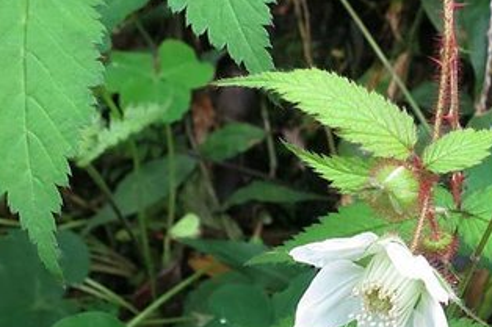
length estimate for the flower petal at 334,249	1.6 cm
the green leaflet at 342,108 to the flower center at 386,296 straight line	3.5 cm
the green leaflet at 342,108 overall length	3.7 cm
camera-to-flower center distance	26.3 cm
